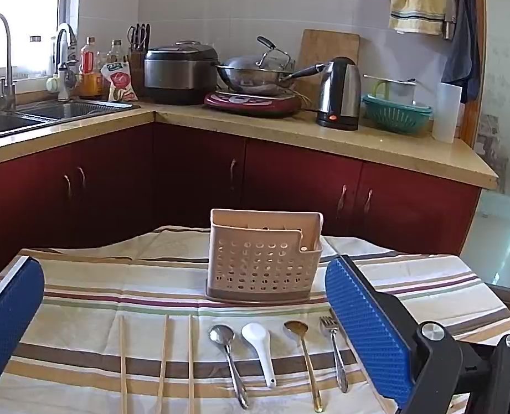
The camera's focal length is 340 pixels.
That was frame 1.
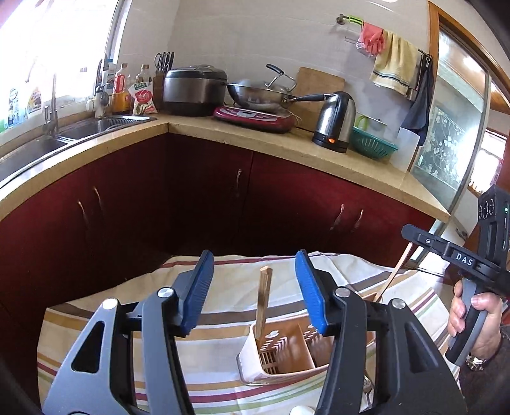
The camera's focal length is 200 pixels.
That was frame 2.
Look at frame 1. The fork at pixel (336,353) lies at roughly 475 millimeters from the camera.
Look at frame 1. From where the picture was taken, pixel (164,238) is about 759 millimeters away.
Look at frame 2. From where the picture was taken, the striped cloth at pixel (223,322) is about 296 millimeters away.
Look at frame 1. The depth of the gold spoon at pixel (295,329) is 520 millimeters.
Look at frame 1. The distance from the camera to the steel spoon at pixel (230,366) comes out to 436 millimeters.
